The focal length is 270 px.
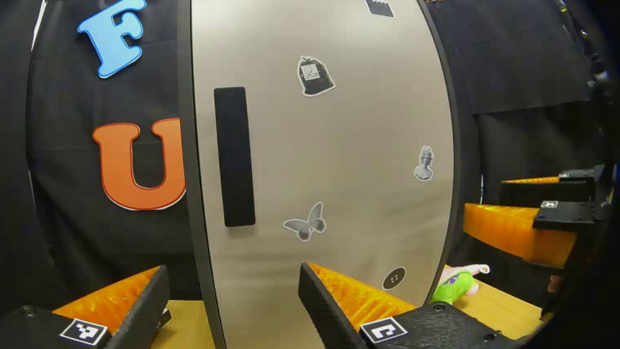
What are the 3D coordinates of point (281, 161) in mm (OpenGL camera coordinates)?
(-29, 15, -273)

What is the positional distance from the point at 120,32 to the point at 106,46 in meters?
0.072

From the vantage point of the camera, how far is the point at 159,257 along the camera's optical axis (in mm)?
652

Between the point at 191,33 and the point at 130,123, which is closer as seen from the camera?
the point at 191,33

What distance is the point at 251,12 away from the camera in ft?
0.788

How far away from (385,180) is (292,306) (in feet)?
0.716

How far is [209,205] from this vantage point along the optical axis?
253mm

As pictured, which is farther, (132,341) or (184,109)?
(184,109)

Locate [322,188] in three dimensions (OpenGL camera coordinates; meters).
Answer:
(0.015, -0.018, -0.294)

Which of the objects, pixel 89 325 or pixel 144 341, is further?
pixel 144 341

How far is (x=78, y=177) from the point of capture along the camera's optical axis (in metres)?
0.543

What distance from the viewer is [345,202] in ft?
1.009

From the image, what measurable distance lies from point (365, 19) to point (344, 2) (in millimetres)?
36

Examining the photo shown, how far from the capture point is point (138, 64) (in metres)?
0.597

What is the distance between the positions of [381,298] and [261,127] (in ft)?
0.691

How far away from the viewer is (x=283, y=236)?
286 mm

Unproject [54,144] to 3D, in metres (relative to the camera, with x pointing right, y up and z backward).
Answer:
(-0.751, 0.089, -0.498)

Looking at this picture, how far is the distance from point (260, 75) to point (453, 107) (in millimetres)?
290

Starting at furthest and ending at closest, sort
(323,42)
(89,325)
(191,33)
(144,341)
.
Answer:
1. (323,42)
2. (191,33)
3. (144,341)
4. (89,325)

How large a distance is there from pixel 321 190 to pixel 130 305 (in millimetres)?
234

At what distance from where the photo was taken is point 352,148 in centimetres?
30.0

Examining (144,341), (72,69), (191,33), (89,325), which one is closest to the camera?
(89,325)

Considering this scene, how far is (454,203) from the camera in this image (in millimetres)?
372
